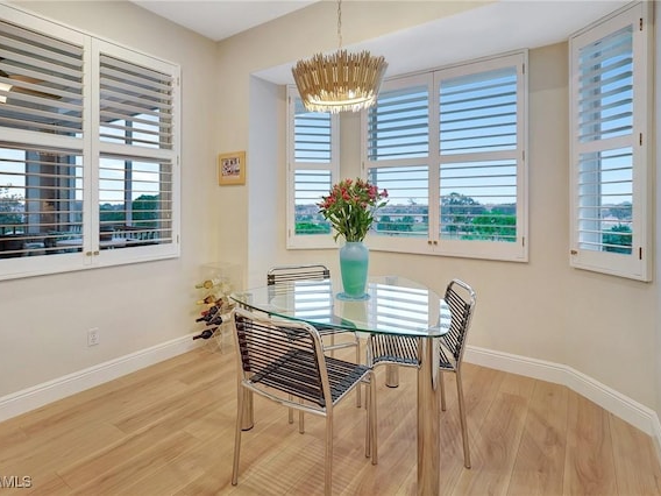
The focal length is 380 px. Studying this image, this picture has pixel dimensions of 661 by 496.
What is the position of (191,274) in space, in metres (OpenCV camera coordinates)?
(-1.28, 0.24, 3.48)

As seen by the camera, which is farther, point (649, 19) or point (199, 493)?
point (649, 19)

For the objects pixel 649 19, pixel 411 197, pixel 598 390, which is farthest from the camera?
pixel 411 197

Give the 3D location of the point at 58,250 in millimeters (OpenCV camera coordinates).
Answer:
(-1819, 19, 2515)

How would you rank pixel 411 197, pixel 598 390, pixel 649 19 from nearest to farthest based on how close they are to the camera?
pixel 649 19, pixel 598 390, pixel 411 197

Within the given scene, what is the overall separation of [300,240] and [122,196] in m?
1.59

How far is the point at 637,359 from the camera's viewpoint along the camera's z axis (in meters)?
2.34

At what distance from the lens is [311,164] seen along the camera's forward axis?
12.2ft

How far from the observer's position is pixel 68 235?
2558mm

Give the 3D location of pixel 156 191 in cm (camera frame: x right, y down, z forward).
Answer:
(-145, -47, 315)

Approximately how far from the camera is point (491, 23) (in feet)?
8.21

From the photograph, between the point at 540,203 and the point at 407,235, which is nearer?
the point at 540,203

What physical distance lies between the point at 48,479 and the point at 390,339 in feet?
6.08

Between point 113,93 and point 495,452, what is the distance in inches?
134

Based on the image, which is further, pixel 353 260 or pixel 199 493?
pixel 353 260

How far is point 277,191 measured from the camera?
373cm

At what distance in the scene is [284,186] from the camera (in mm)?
3724

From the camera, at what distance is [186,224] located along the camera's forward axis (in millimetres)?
3417

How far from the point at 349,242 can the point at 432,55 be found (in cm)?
181

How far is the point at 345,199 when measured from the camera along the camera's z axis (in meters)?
2.10

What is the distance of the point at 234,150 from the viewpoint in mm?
3501

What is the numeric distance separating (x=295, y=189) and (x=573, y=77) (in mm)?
2355

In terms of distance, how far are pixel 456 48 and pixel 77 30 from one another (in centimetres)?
268
